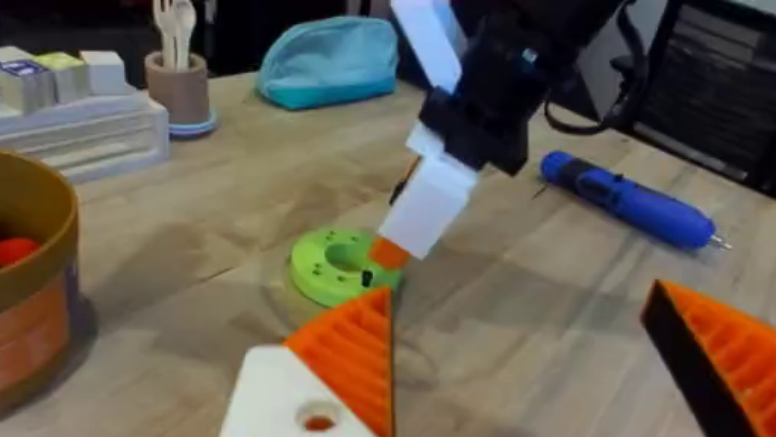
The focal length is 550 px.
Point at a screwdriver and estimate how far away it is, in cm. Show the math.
Location: (649, 210)
Edges: (546, 157), (727, 248)
Size in pixels = √((727 − 546)² + (248 − 157)²) = 203 px
Physical size ≈ 23.7 cm
Depth = focal length × physical size ÷ size in pixels = 550 × 23.7 ÷ 203 = 64.2 cm
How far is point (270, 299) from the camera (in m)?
0.41
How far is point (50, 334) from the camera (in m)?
0.29
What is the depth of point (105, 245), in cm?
42.0
